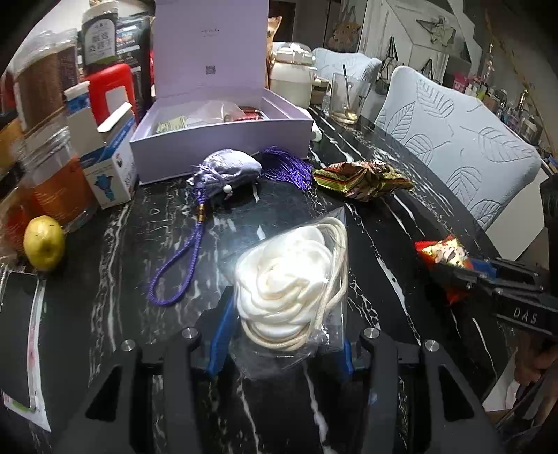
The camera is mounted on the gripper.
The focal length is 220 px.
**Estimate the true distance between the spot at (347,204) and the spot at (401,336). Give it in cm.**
14.4 cm.

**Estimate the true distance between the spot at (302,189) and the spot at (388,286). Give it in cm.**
13.3 cm.

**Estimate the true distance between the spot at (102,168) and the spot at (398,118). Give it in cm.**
60.7 cm.

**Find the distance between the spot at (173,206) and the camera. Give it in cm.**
19.5 cm.

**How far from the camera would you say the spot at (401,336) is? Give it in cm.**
12.9 cm.

